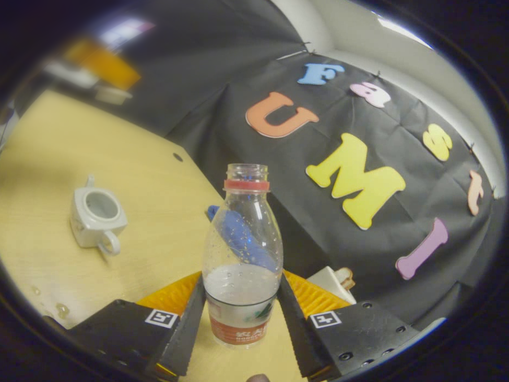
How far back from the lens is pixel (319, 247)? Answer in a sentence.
The camera is 619 mm from pixel (319, 247).
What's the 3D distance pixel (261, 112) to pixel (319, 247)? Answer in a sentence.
My estimate is 693 mm.
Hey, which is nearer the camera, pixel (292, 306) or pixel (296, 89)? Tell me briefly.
Pixel (292, 306), it seems.
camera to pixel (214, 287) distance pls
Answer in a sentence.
Its depth is about 98 mm.
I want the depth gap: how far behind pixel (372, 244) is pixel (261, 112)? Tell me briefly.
214 mm farther.
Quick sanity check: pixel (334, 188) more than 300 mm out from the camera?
Yes
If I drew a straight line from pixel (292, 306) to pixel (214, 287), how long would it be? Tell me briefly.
About 52 mm.
